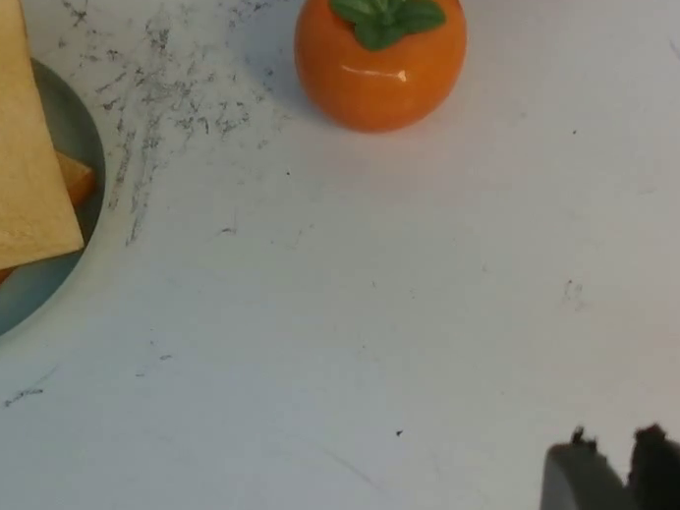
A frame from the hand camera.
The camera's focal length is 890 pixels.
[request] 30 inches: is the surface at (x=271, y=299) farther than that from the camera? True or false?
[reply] False
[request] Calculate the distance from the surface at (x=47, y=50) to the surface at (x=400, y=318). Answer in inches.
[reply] 9.5
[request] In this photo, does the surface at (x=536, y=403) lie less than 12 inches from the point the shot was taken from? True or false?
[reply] False
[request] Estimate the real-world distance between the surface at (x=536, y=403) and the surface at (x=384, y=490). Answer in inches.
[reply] 3.1
